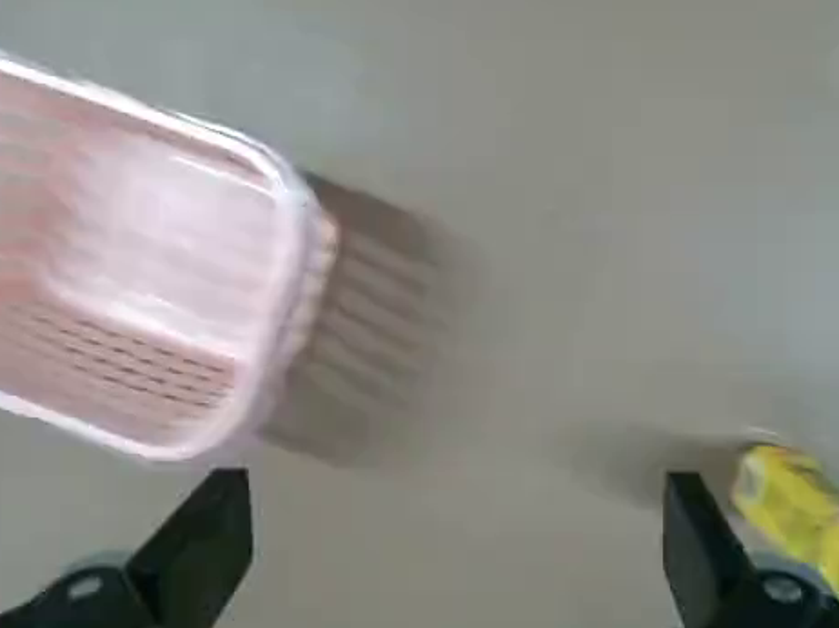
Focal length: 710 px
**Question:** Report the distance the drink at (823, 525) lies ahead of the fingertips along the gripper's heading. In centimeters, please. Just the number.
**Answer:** 23.7

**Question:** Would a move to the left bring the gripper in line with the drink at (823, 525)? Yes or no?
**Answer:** no

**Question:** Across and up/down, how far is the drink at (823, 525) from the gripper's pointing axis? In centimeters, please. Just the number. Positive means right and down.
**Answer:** [19.2, 13.8]

